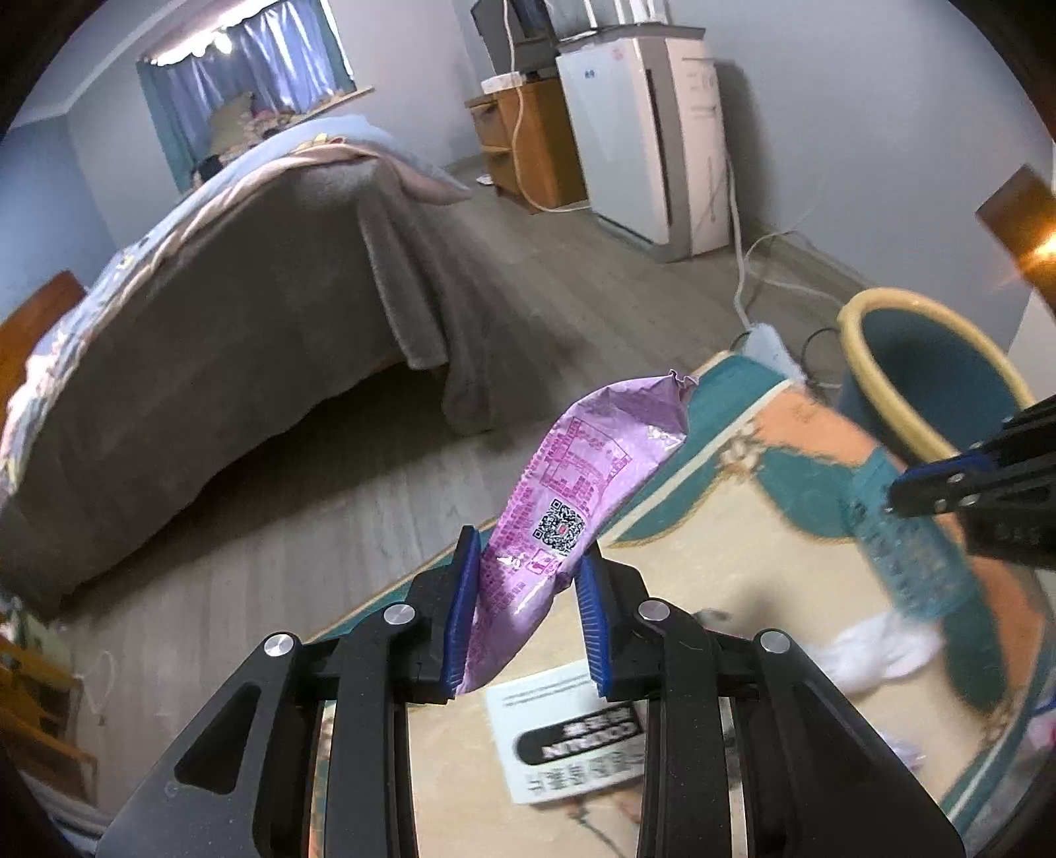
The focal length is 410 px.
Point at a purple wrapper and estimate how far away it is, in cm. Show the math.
Pixel: (610, 442)
Edges: (515, 487), (588, 545)
Span in the image = sqrt((588 - 515)**2 + (545 - 487)**2) = 93 px
True span ~ 2.5 cm
Distance from the camera = focal length * true span / span in the image = 410 * 2.5 / 93 = 11.0 cm
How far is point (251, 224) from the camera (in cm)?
39.4
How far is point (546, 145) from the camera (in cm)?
112.9
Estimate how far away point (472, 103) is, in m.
1.18
